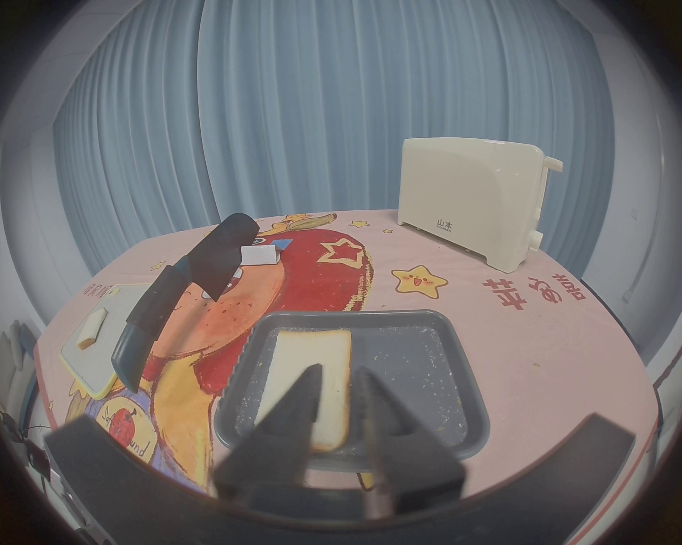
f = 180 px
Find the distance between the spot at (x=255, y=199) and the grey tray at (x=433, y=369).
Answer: about 41.2 in
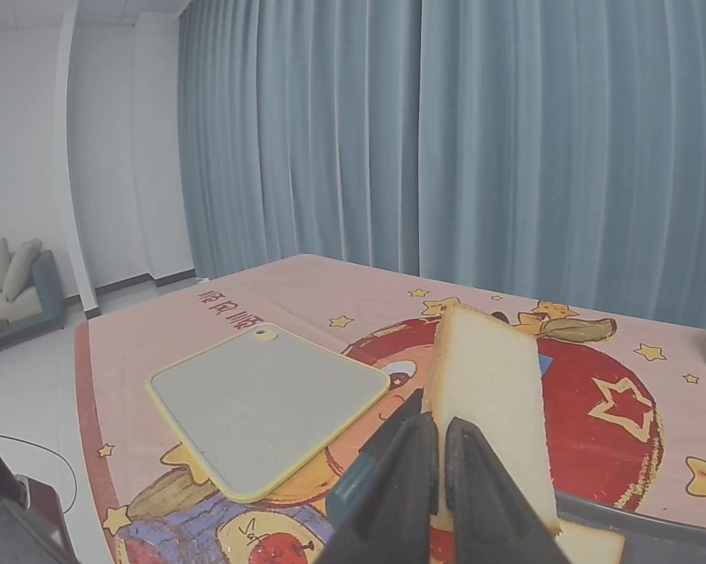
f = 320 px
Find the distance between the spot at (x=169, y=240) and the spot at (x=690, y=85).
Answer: about 163.1 in
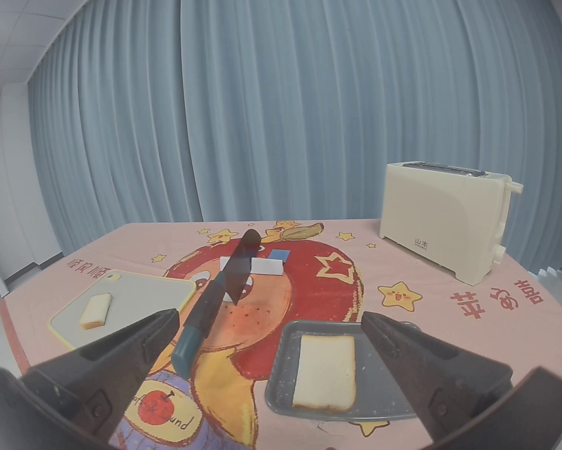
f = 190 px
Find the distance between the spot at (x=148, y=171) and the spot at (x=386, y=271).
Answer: about 57.1 in
